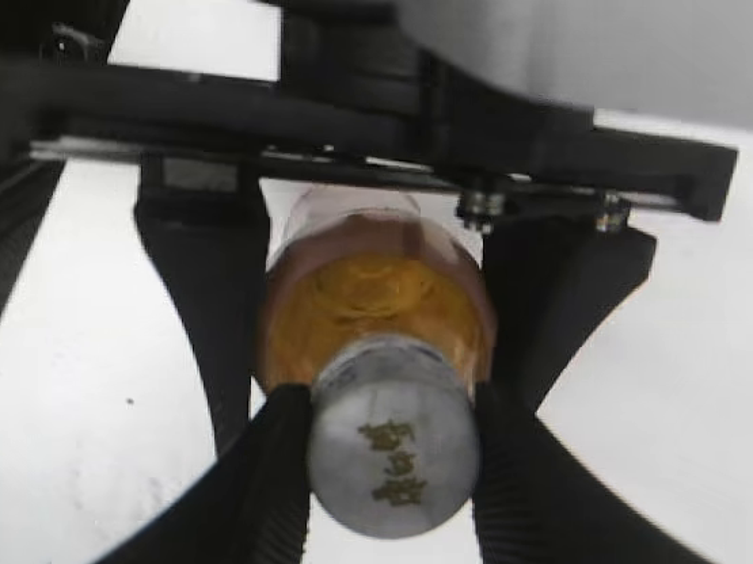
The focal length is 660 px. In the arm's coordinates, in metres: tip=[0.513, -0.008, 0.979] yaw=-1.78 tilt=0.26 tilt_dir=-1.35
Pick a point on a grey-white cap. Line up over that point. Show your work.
Grey-white cap: pixel (396, 454)
Going straight down, the gripper lands at: (395, 440)
Gap right in the image ≈ -0.003 m
Gap up in the image ≈ 0.004 m
Image right, in the arm's axes = (cos(yaw), sin(yaw)) = (cos(-1.78), sin(-1.78)) = (-0.208, -0.978)
Image up, in the arm's axes = (-sin(yaw), cos(yaw)) = (0.978, -0.208)
Move = gap right × image right + gap up × image up = -0.003 × (-0.208, -0.978) + 0.004 × (0.978, -0.208) = (0.005, 0.002) m
New position = tip + move = (0.513, -0.008) + (0.005, 0.002) = (0.518, -0.006) m
Length of the move = √(0.005² + 0.002²) = 0.005 m
Lined up before the move (within 0.02 m)? 0.005 < 0.02, so yes
